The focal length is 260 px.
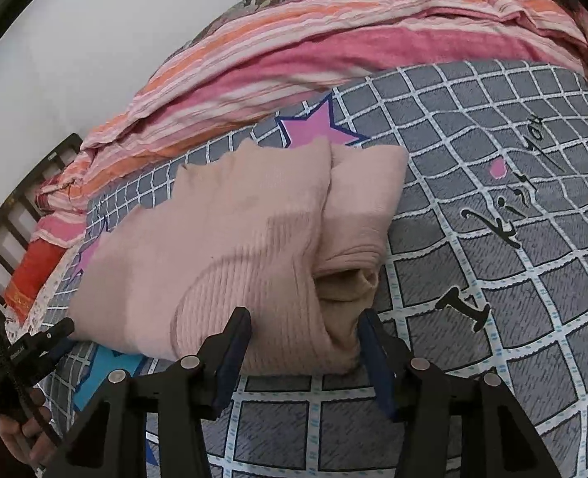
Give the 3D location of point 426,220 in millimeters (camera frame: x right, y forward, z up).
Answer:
(87, 153, 13)

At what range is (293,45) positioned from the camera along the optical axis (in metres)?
0.27

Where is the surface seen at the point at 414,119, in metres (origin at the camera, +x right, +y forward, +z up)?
(0.121, 0.221, 0.124)

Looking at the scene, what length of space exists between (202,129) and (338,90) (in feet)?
0.74

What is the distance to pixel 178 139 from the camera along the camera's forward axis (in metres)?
0.39

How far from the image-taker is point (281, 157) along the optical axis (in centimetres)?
25.9

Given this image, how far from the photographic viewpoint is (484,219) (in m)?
0.13

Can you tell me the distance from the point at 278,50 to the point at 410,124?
20.5 centimetres

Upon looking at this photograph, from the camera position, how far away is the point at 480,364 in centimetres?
7.7

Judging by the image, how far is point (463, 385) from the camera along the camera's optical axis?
2.37 inches

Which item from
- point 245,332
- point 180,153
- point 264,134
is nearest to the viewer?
point 245,332

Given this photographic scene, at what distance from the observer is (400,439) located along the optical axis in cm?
7.2

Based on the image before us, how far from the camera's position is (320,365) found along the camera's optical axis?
0.10 m

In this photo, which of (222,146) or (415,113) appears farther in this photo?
(222,146)

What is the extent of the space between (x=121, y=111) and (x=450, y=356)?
71.3cm

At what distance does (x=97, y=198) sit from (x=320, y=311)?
0.63 metres

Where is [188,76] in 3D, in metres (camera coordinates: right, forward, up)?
(-0.168, 0.323, 0.258)

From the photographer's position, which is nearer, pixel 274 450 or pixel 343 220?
pixel 274 450

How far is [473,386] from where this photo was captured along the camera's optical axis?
0.06 m

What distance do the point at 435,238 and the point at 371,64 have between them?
243 mm

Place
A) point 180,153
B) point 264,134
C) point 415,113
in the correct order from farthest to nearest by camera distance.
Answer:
point 180,153 → point 264,134 → point 415,113

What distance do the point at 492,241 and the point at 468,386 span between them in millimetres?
96
